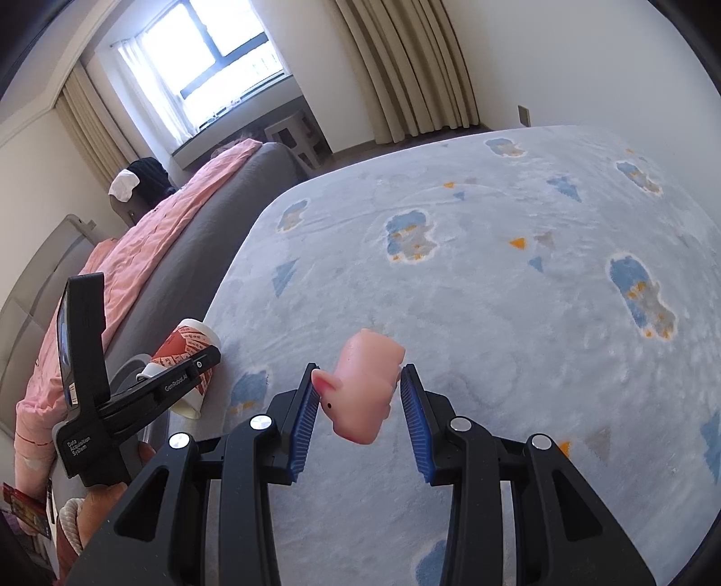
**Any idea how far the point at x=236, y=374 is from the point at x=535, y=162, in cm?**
43.4 cm.

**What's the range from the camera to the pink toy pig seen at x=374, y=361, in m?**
0.111 m.

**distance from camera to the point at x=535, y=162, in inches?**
11.0 in.

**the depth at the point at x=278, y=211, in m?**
0.444 m.

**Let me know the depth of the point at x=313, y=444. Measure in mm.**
169 mm.

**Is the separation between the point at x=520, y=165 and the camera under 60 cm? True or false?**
True.

